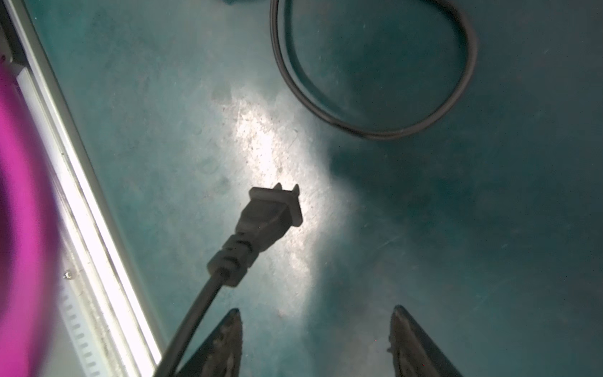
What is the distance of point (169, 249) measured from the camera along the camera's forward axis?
0.227m

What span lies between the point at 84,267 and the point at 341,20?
0.337 m

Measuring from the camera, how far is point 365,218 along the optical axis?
0.520ft

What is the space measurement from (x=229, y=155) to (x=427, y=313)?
0.567 feet

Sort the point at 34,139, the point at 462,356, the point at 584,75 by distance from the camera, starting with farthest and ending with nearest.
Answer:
the point at 34,139 > the point at 462,356 > the point at 584,75

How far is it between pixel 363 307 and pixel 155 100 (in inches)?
9.02

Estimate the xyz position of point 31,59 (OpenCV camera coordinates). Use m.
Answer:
(-0.280, -0.125, 0.261)

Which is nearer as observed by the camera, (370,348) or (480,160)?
(480,160)

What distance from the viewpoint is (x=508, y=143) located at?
0.412 feet

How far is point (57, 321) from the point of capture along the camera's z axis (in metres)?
0.304

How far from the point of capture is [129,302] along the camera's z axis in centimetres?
25.3

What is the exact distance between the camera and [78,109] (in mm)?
251

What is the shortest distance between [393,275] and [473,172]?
0.076 meters

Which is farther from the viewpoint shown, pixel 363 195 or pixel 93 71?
pixel 93 71

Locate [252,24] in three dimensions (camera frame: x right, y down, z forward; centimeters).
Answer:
(-3.5, -10.9, 17.2)

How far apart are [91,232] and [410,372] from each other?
313 mm

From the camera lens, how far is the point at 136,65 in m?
0.217

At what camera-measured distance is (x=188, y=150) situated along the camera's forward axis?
0.206 m

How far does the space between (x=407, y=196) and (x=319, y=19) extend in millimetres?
120

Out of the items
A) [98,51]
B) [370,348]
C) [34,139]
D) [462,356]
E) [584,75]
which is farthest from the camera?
[34,139]

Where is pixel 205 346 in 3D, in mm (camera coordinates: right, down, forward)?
(-28, 44, 74)

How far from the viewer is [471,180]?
5.27 inches

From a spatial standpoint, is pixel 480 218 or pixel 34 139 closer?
pixel 480 218
